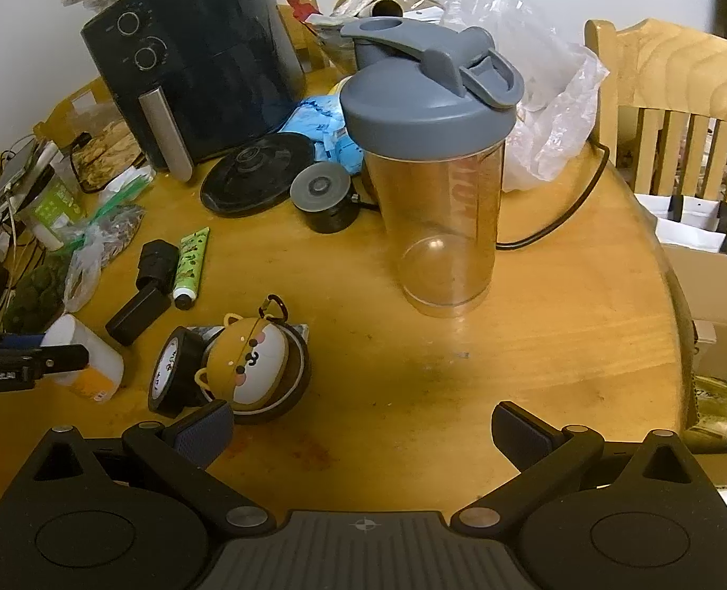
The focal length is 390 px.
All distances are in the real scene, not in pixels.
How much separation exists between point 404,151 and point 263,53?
1.122 ft

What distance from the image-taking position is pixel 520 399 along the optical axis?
225 mm

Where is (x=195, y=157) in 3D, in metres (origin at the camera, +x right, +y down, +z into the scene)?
(-0.211, -0.174, 0.444)

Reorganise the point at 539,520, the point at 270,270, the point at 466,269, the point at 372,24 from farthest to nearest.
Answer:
the point at 270,270
the point at 466,269
the point at 372,24
the point at 539,520

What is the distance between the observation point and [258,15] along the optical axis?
0.360m

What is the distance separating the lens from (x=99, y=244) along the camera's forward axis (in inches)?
15.64

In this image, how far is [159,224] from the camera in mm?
412

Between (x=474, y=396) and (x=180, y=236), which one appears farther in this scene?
(x=180, y=236)

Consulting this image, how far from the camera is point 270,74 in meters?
0.405

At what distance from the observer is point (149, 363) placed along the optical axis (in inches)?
11.84

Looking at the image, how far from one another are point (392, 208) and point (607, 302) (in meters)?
0.178

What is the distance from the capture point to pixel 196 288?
0.324 metres

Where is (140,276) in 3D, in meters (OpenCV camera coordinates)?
(-0.204, -0.018, 0.320)

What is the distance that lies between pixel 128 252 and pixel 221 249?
146 millimetres

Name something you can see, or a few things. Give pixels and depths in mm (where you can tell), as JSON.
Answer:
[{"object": "wooden chair", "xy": [686, 97]}, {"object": "round wooden table", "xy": [474, 362], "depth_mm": 245}, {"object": "bear case", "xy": [249, 362], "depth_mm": 238}, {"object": "clear shaker bottle", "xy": [436, 172]}]

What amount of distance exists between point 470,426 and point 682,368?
16.9 cm

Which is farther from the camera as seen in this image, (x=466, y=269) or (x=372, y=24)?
(x=466, y=269)

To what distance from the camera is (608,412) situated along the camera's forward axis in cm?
20.8
